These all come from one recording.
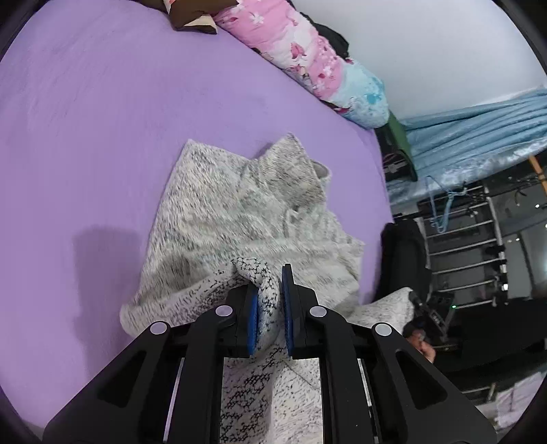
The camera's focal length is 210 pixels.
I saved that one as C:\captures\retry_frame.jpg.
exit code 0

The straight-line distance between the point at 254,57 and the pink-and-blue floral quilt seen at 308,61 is 219 mm.
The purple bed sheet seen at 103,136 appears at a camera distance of 221 mm.
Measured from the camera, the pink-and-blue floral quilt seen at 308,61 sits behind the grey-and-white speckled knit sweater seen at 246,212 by 262 mm.
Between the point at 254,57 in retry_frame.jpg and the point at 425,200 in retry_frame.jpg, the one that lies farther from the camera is the point at 425,200 in retry_frame.jpg.
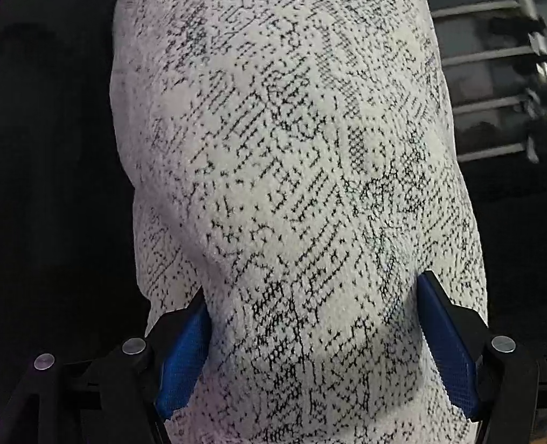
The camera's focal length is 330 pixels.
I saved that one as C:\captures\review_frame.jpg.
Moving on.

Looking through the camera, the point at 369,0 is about 111 mm away.
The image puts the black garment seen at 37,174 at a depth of 141 mm.
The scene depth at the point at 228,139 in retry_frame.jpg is 398 mm.
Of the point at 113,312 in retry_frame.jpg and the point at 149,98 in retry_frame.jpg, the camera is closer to the point at 113,312 in retry_frame.jpg.
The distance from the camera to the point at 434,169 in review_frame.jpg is 110 mm.
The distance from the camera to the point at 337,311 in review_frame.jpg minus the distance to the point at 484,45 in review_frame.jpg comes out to -847 mm.
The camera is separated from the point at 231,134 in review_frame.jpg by 91 mm.
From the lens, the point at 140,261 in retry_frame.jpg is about 236 mm away.
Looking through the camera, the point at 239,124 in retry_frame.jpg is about 428 mm away.
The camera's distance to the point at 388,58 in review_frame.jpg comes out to 109 mm.
